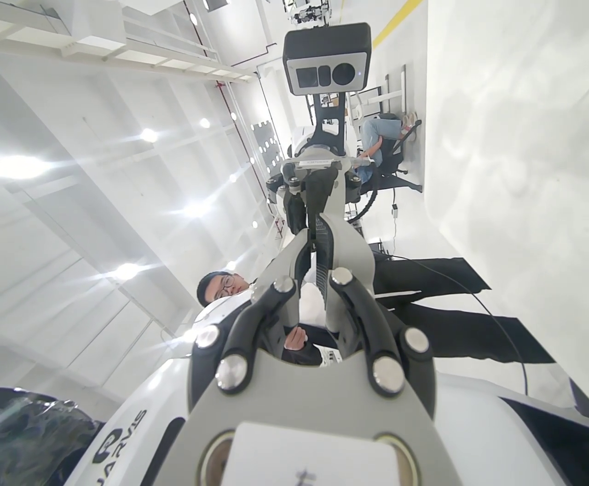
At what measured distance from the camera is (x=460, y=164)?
0.328 m

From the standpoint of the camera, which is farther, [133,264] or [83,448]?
[133,264]

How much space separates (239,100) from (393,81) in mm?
5812

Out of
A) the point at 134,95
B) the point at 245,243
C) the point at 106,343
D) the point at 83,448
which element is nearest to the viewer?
the point at 83,448

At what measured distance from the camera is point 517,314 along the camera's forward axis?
0.261 metres

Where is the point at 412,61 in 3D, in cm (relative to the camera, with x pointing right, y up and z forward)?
(98.1, 161.7, 199.5)

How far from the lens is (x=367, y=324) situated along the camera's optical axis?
2.74 inches

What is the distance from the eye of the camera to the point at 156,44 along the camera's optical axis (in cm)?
444.6

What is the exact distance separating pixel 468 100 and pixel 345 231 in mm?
325

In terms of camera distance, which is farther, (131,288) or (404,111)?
(131,288)

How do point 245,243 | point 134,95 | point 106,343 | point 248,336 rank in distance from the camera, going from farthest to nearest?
1. point 245,243
2. point 134,95
3. point 106,343
4. point 248,336

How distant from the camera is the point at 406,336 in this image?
0.225 ft

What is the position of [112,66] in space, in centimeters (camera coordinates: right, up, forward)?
(-395.2, 317.4, 403.3)

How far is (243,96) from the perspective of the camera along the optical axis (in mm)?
6641

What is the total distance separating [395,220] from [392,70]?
86.29 inches

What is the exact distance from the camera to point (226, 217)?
5701 mm

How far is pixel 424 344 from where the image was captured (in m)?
0.067

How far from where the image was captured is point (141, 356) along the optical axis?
404.4 cm

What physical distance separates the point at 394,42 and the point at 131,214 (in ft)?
16.578

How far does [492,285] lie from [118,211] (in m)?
5.213

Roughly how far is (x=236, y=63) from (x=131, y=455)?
8123 mm

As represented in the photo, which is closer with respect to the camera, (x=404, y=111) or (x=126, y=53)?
(x=404, y=111)

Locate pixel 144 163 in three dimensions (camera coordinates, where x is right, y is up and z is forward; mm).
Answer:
(-3503, 1340, 4263)
